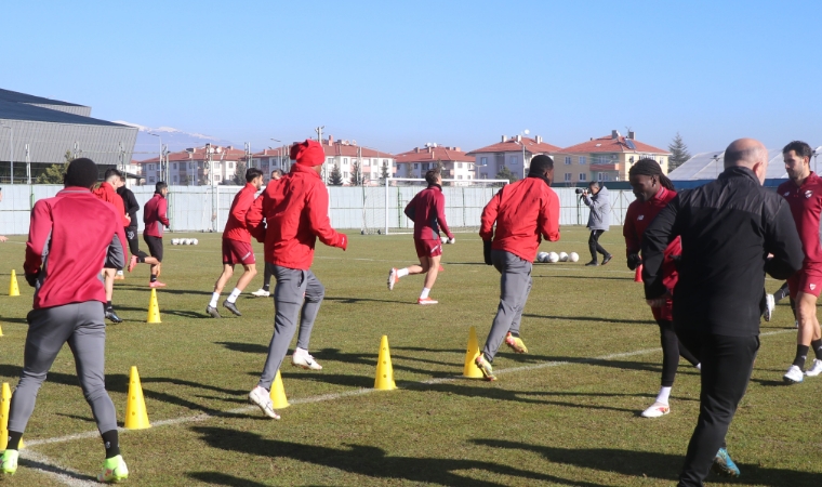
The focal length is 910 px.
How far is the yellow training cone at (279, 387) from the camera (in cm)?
718.0
